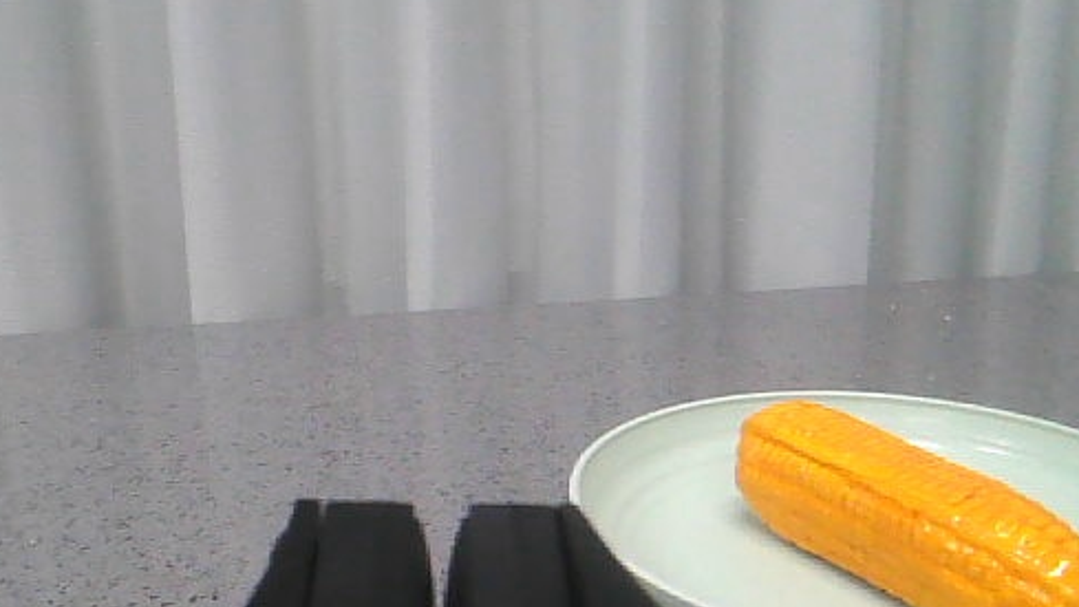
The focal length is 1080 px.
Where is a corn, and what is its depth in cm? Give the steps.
Pixel: (907, 519)
Opposite edges: (903, 599), (968, 469)
Size in pixels = √((968 − 903)² + (599 − 469)²) = 145 px
Physical size ≈ 4.2 cm
Depth = focal length × physical size / size in pixels = 1080 × 4.2 / 145 = 31.3 cm
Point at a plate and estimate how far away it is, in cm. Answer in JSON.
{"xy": [656, 488], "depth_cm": 40.2}
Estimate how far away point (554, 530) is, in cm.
10.8
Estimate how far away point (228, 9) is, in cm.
66.9
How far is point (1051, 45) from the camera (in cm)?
71.2
